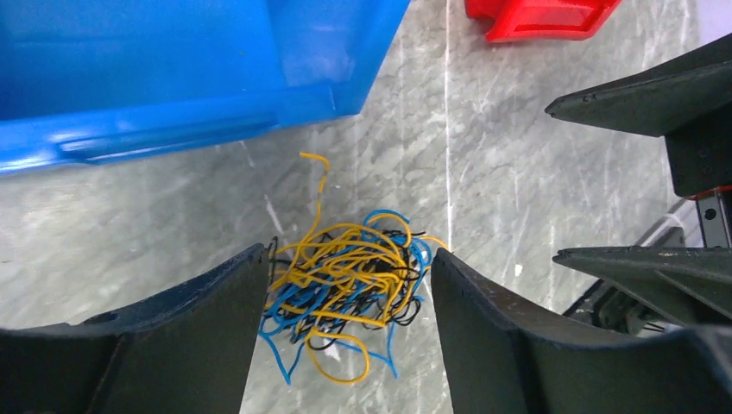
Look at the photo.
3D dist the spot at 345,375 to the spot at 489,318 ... 0.184 metres
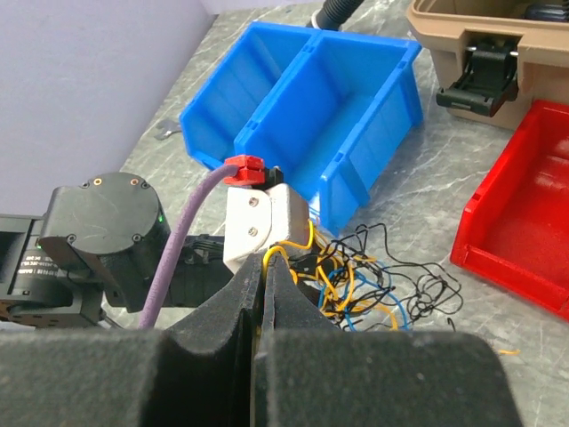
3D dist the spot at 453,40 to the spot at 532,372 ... 0.315 metres
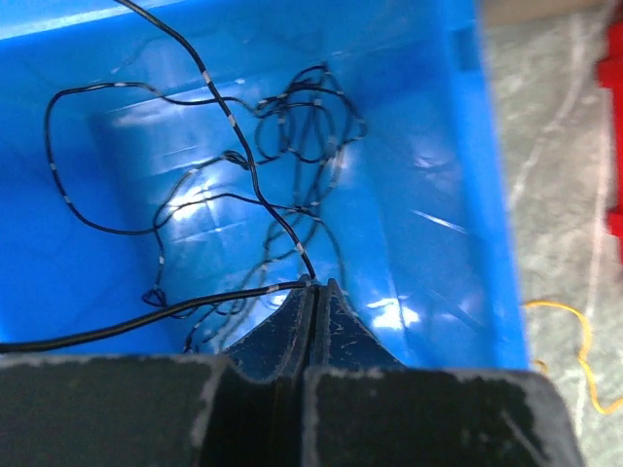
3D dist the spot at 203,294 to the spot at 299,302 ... 0.123 metres
